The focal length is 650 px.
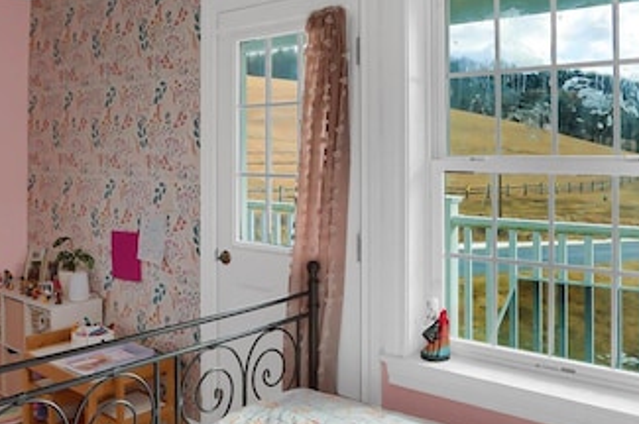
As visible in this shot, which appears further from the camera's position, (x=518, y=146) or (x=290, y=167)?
(x=290, y=167)

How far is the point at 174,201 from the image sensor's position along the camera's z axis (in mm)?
3342

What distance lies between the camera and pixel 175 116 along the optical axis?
329cm

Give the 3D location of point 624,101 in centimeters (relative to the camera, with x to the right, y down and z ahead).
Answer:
(98, -36, 207)

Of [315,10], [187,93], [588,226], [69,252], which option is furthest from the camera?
[69,252]

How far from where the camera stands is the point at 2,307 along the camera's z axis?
13.3ft

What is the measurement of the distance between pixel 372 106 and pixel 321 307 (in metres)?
0.81

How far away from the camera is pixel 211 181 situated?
3109 mm

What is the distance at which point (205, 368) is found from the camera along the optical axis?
3.17m

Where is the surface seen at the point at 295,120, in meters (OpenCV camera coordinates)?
(-0.10, -0.41, 2.86)

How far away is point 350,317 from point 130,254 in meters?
1.54

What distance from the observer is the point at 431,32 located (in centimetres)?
242

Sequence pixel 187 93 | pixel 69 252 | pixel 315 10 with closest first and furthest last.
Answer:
pixel 315 10 → pixel 187 93 → pixel 69 252

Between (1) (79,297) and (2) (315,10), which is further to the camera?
(1) (79,297)

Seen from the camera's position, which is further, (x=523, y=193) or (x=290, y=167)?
(x=290, y=167)

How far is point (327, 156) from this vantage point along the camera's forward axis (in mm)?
2506

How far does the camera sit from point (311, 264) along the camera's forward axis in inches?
101

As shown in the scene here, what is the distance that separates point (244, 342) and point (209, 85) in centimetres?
122

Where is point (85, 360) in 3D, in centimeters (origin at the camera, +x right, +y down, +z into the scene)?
(-114, 71, 325)

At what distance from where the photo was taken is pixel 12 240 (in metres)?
4.37

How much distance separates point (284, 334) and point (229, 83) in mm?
1197

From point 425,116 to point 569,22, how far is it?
601 millimetres

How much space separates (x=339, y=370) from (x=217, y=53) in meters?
1.54
